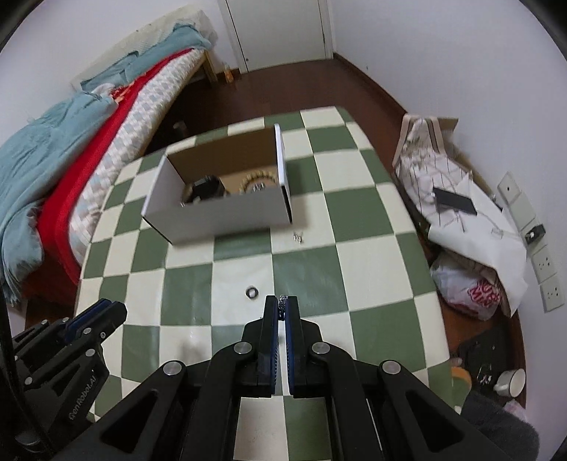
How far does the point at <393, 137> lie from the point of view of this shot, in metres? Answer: The distance from the camera to the point at <393, 137> is 1.026 m.
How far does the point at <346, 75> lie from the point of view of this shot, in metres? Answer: The distance from the camera to the point at <346, 75> is 1.523 m.
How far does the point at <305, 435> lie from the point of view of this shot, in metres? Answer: The distance from the camera to the point at <305, 435> is 0.156 m.
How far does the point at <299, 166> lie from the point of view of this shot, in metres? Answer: The distance from the camera to the point at <299, 166> is 0.342 m.
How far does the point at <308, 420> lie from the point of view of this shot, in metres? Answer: The distance from the camera to the point at <308, 420> is 0.165 m.
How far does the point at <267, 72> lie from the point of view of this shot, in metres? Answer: The distance from the camera to the point at <267, 72> is 1.754 m.
